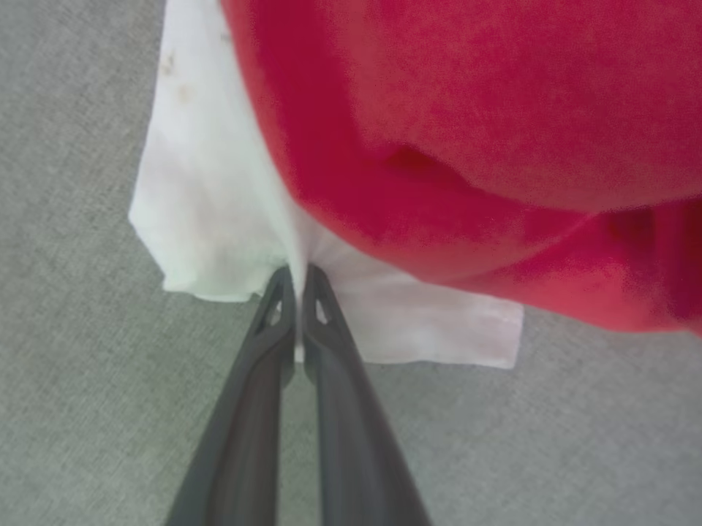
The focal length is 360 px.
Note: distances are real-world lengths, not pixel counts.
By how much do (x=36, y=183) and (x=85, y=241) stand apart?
2.3 centimetres

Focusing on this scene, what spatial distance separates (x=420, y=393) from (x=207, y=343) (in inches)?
2.56

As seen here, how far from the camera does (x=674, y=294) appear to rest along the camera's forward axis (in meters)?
0.100

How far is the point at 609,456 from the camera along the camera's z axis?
0.118 m

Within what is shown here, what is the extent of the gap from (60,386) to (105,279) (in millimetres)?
42

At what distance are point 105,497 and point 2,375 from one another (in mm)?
55

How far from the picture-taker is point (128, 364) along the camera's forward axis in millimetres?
106

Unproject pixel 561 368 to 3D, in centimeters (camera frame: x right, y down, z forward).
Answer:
(6.1, 3.1, 11.0)

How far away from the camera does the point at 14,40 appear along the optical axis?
0.090 m

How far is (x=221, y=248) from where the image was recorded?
99mm

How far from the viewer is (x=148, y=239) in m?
0.099

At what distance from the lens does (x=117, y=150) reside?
9.4 cm

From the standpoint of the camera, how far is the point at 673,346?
111 mm

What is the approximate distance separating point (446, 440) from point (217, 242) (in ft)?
0.297

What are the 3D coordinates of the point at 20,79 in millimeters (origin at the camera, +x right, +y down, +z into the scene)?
(-98, -54, 91)

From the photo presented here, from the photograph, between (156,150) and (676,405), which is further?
(676,405)

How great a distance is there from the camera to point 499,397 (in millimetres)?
111

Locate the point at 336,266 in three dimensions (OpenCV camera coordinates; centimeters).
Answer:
(-0.4, 0.1, 10.3)

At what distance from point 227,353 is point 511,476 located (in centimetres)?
9.6
